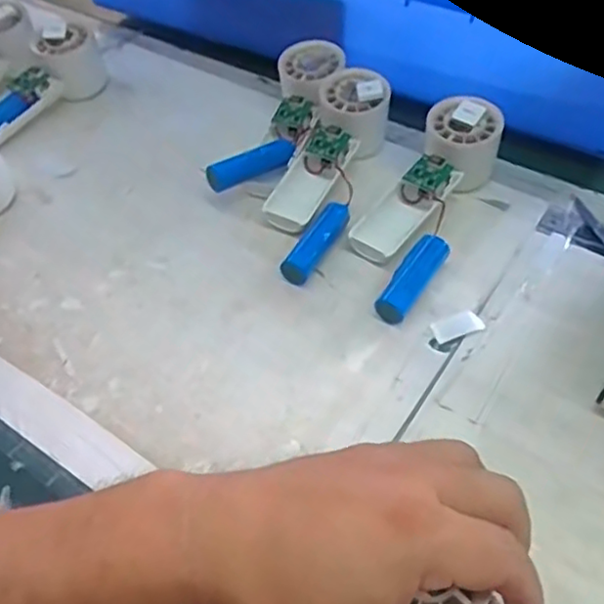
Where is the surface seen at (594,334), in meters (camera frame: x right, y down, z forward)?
(0.192, 0.021, 0.423)

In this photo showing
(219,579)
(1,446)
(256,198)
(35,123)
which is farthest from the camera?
(35,123)

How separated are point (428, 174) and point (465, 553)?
307 mm

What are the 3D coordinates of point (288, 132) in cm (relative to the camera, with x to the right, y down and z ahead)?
(-1.1, -14.2, 54.1)

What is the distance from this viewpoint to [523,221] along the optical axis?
0.496 meters

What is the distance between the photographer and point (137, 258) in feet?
1.563

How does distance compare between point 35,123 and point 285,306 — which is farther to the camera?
point 35,123

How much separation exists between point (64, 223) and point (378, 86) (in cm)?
26.8

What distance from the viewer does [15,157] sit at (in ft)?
1.791

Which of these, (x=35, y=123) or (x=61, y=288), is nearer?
(x=61, y=288)

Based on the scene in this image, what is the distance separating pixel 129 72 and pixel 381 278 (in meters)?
0.354

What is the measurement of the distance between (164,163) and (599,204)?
354 mm

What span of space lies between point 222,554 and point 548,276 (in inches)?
12.70

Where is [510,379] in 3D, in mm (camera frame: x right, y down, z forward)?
(130, 49, 403)

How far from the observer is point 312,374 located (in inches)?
15.99

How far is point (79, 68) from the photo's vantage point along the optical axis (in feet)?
1.925

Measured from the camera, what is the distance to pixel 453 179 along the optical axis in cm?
49.0

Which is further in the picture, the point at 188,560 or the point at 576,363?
the point at 576,363

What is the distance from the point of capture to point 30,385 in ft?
1.336

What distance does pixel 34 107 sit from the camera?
0.569 meters

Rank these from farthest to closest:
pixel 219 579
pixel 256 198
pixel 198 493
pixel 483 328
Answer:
pixel 256 198 → pixel 483 328 → pixel 198 493 → pixel 219 579

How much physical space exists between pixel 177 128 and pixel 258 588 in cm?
43.4

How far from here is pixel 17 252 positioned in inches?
18.83
